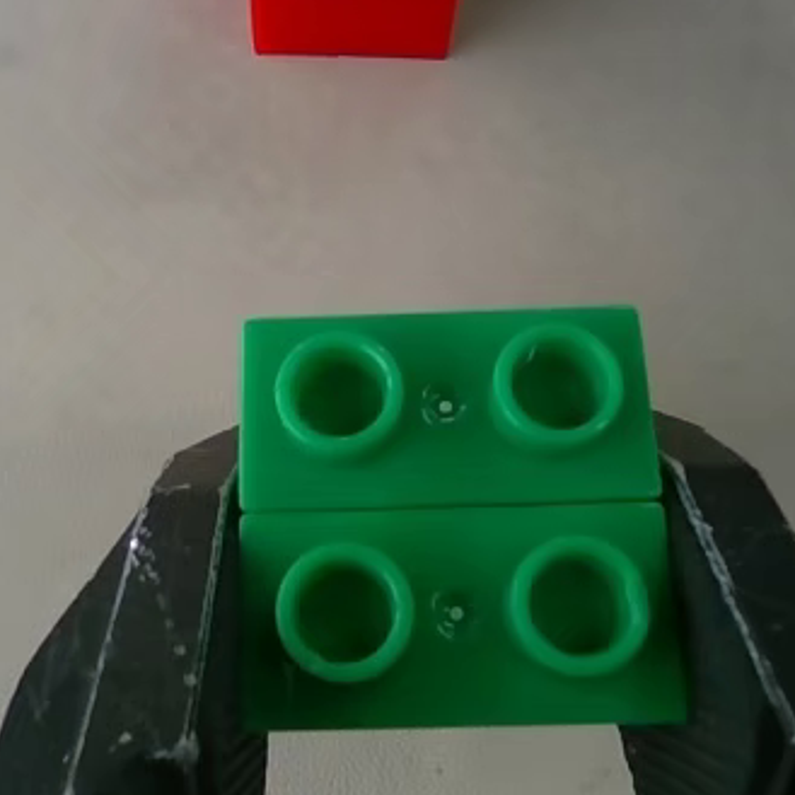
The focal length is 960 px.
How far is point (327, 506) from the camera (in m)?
0.077
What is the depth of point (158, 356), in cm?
13.4
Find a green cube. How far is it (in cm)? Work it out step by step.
Location: (453, 409)
Edge pixels: (242, 416), (648, 403)
Apparent span = sqrt((648 - 242)^2 + (416 - 403)^2) = 406 px
Physical span ≈ 3.3 cm
Depth = focal length * physical span / apparent span = 960 * 3.3 / 406 = 7.8 cm
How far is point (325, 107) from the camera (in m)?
0.148
